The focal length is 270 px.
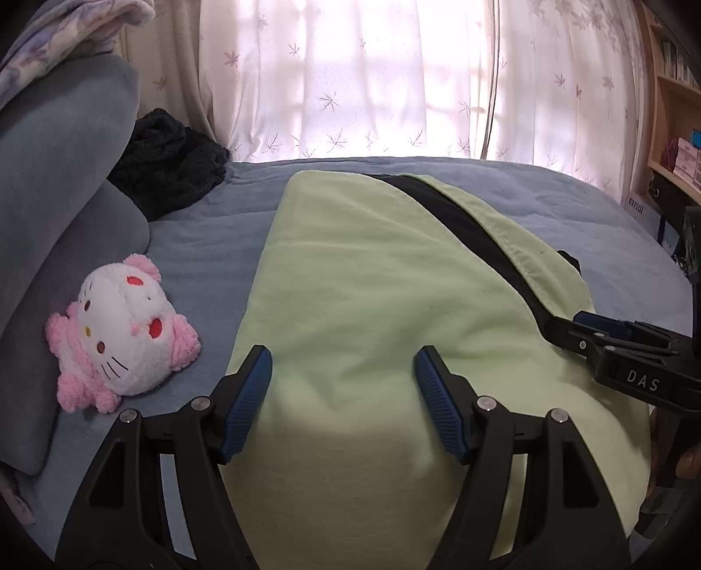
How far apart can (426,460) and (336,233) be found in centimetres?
14.6

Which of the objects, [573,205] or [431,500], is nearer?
[431,500]

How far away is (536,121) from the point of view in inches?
34.62

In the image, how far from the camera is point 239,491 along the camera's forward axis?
7.4 cm

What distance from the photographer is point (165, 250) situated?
1.754 feet

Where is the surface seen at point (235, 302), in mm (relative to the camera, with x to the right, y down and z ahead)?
(-187, 40, 425)

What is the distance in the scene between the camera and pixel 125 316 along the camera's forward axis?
0.795ft

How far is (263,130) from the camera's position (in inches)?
40.26

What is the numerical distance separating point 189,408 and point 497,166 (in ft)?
3.915

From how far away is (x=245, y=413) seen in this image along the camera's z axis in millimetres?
80

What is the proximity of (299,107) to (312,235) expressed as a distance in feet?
3.556

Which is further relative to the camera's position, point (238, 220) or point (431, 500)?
point (238, 220)

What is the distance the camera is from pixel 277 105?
967 millimetres

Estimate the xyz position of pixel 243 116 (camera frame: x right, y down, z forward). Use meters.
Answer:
(-0.452, -0.707, 0.966)

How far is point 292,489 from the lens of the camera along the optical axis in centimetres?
7.6

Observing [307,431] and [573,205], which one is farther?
[573,205]

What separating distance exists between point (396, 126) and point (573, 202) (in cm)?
78.6

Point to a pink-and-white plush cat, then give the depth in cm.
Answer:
(121, 336), 23.4 cm
